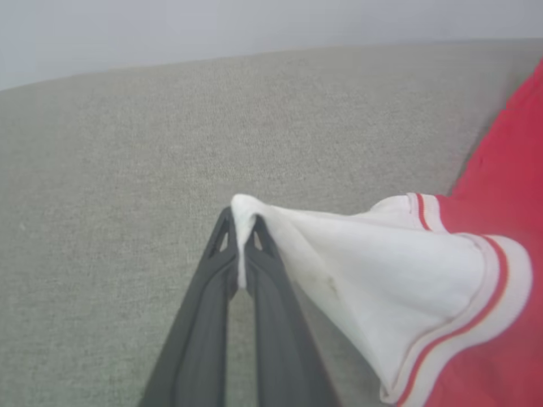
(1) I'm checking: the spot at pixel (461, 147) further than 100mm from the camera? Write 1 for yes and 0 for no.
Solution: 1
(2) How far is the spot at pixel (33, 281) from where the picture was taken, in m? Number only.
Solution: 0.160
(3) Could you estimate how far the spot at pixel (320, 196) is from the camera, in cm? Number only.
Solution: 20.4
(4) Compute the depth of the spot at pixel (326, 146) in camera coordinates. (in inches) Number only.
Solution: 9.3
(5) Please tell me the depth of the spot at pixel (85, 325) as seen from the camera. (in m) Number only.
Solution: 0.147
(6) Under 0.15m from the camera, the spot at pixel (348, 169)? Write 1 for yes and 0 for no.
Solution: 0
